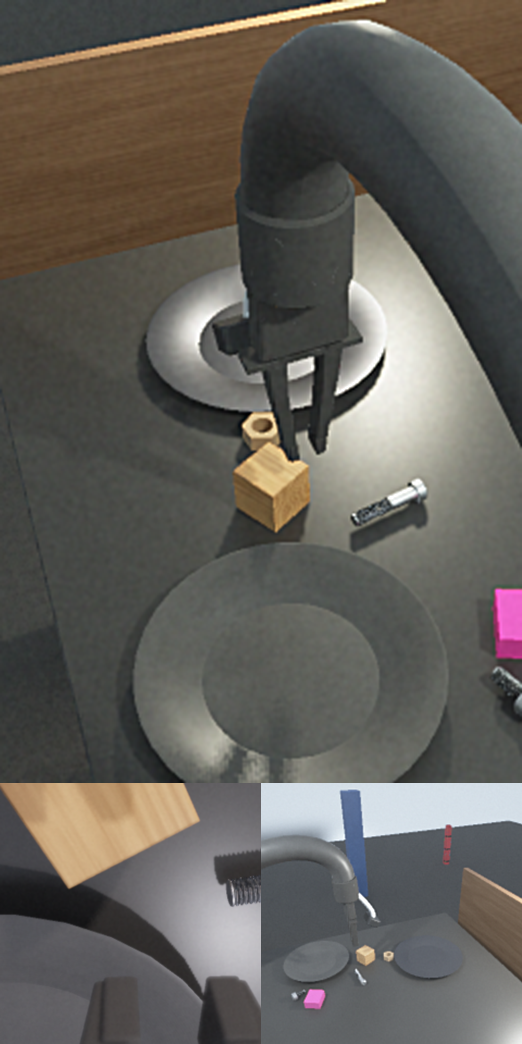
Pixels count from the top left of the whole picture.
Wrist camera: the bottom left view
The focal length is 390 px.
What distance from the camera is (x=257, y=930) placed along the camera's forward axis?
0.606ft

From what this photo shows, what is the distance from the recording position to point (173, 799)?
109mm

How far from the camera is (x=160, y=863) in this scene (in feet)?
0.545

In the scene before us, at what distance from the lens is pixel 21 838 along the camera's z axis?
15.9 centimetres

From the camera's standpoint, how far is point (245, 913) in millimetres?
180

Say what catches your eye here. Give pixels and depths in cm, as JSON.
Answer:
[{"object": "cube", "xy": [91, 785], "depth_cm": 10.6}, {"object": "plate", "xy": [3, 1029], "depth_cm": 20.5}]

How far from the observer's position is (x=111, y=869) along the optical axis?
16.7 centimetres

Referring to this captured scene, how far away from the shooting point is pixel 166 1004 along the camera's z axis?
0.185 m

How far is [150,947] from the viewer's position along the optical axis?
18.7cm

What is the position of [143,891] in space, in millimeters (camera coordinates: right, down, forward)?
(6, -10, 172)
